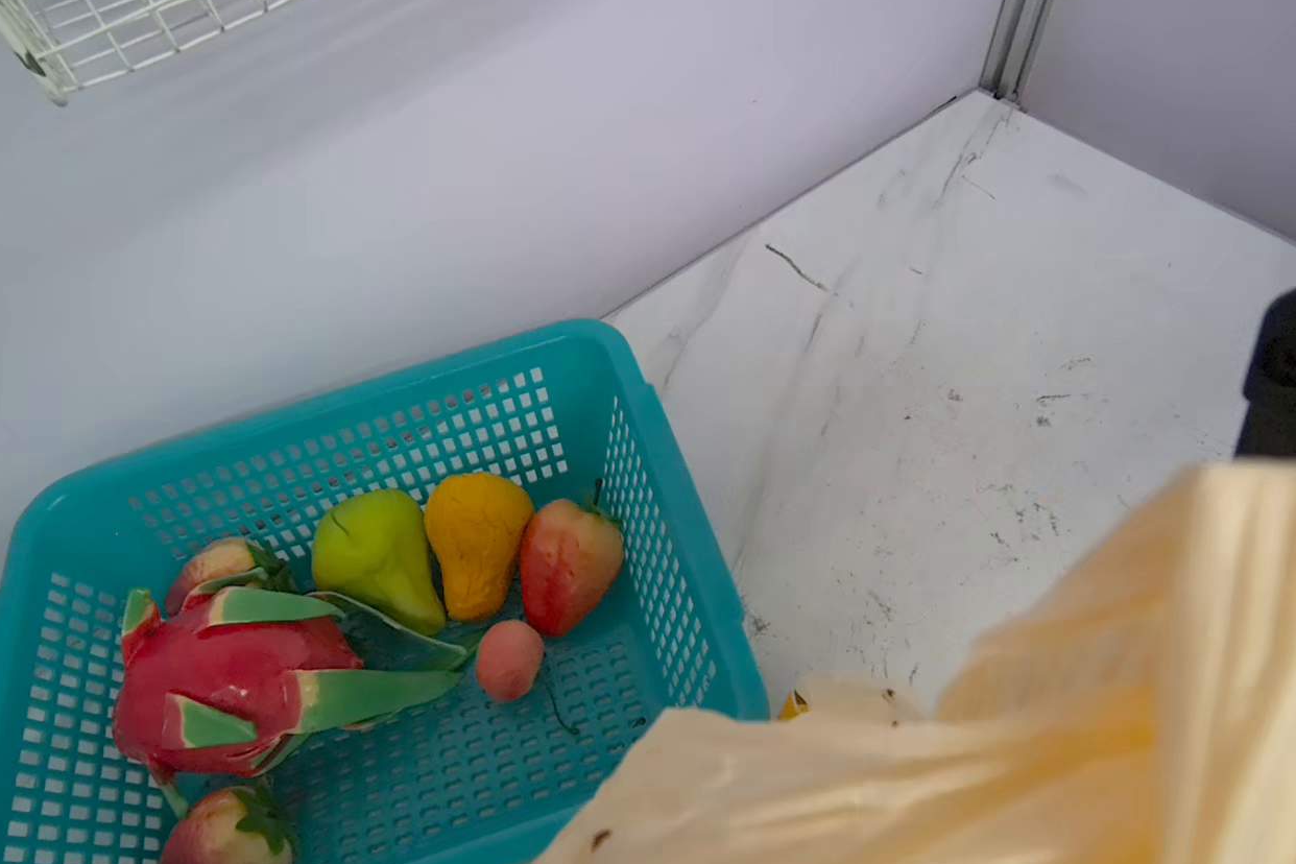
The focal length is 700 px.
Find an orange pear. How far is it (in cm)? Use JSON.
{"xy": [476, 545], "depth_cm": 40.8}
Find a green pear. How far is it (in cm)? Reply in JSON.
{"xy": [375, 558], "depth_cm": 39.9}
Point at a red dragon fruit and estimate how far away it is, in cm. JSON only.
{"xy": [235, 679], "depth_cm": 34.3}
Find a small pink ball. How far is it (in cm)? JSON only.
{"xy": [510, 661], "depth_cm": 38.4}
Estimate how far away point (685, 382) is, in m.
0.518
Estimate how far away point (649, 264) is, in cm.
57.8
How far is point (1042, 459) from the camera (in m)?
0.451
